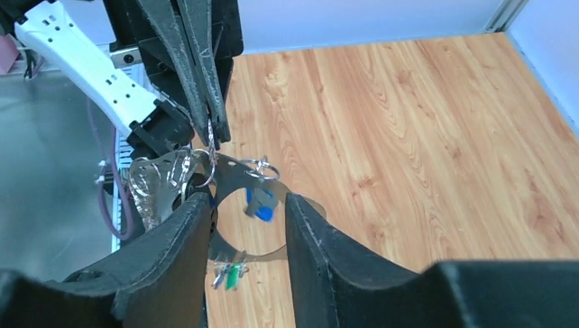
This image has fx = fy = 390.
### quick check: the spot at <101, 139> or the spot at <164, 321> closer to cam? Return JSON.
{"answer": "spot at <164, 321>"}

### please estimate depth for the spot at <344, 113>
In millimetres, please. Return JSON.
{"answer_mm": 738}

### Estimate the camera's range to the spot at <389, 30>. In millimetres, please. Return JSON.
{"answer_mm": 891}

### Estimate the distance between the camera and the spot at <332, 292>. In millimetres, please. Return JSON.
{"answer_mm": 68}

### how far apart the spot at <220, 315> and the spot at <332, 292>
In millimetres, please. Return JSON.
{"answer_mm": 513}

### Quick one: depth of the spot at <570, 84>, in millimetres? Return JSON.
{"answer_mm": 800}

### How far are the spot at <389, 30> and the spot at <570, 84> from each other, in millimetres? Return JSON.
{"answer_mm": 363}

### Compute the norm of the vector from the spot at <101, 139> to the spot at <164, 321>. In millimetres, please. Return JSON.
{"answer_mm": 656}

